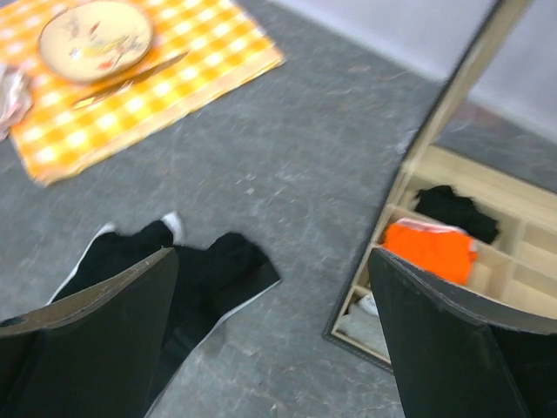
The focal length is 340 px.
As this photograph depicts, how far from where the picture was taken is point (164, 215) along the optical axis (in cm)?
48.4

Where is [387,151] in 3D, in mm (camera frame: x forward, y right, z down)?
(523, 170, -90)

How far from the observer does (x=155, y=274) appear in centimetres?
12.3

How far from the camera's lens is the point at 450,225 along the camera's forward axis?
42.5 centimetres

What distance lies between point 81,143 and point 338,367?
1.621 feet

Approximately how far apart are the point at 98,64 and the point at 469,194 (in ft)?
2.041

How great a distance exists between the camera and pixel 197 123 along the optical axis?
1.789 feet

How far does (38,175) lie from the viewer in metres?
0.502

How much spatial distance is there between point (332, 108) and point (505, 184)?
0.891 feet

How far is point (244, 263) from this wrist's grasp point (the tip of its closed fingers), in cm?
27.9

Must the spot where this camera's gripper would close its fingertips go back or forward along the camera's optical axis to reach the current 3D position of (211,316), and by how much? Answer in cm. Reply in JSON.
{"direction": "forward", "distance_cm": 25.5}

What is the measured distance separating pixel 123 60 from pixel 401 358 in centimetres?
64.2

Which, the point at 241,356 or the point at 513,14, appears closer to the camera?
the point at 513,14

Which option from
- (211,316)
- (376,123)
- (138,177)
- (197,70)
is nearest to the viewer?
(211,316)

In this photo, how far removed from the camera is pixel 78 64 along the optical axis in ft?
1.913

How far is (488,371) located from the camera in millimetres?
67

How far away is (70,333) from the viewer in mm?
73

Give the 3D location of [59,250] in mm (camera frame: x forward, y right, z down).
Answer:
(464, -299, 56)

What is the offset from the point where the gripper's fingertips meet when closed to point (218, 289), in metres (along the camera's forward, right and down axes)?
(0.265, -0.069, 0.076)

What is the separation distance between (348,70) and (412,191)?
0.253 meters

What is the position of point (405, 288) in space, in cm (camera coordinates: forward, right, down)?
(10.9, 4.1, 2.5)

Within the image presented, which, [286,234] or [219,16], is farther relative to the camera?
[219,16]

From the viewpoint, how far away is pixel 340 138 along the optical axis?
1.746 feet

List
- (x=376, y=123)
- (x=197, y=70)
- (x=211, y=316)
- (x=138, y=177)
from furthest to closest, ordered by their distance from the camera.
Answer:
(x=197, y=70) → (x=376, y=123) → (x=138, y=177) → (x=211, y=316)

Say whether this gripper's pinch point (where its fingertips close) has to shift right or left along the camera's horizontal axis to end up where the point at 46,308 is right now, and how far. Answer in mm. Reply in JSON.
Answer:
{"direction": "left", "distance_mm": 57}

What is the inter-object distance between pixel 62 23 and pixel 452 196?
28.27 inches

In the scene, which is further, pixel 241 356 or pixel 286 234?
pixel 286 234
